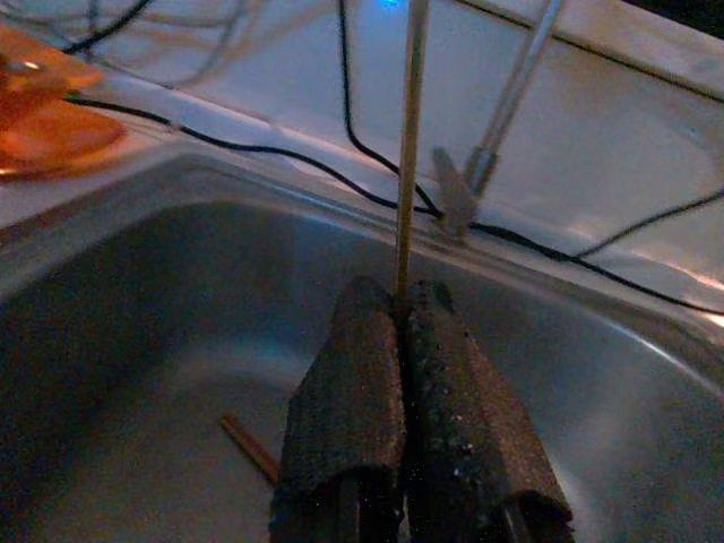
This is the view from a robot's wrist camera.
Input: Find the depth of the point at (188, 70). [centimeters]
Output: ~44.8 centimeters
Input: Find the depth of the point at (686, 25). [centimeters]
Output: ~40.3 centimeters
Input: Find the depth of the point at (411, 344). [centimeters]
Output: ~7.6 centimeters
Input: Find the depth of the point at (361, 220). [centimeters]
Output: ~41.4 centimeters
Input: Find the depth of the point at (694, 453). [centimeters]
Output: ~35.7 centimeters
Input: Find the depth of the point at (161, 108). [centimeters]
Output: ~45.7 centimeters
